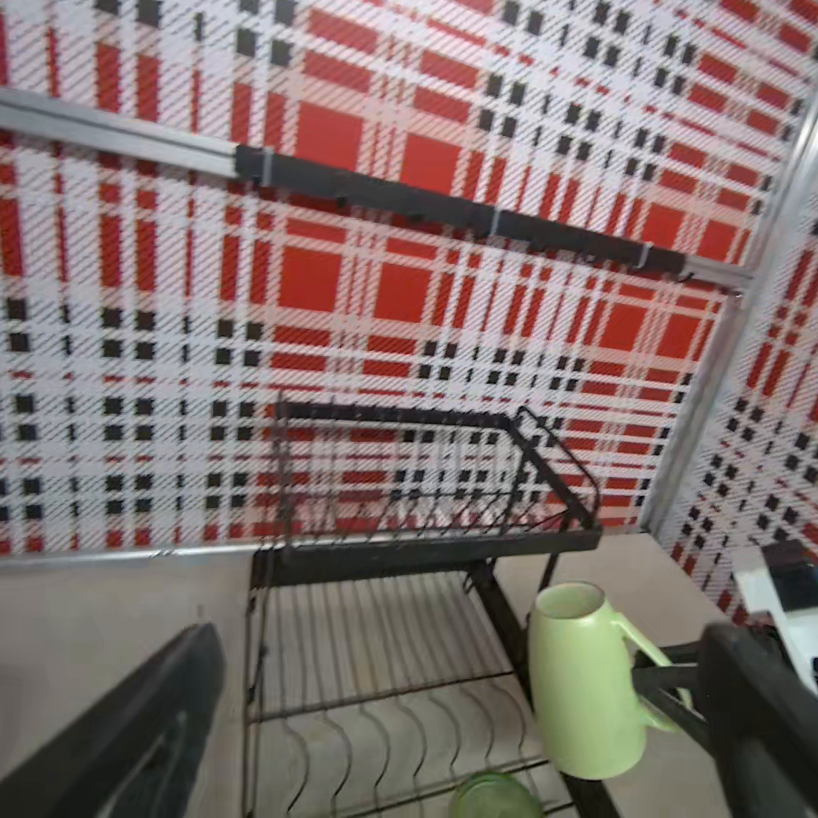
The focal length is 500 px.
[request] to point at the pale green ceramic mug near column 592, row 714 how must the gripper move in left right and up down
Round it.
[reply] Right: 10 cm / down: 28 cm
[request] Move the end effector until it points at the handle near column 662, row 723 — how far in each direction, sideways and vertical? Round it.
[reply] Right: 15 cm / down: 29 cm
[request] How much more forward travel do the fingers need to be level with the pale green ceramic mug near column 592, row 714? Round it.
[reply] ~15 cm
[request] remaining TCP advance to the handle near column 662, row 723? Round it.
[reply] ~15 cm
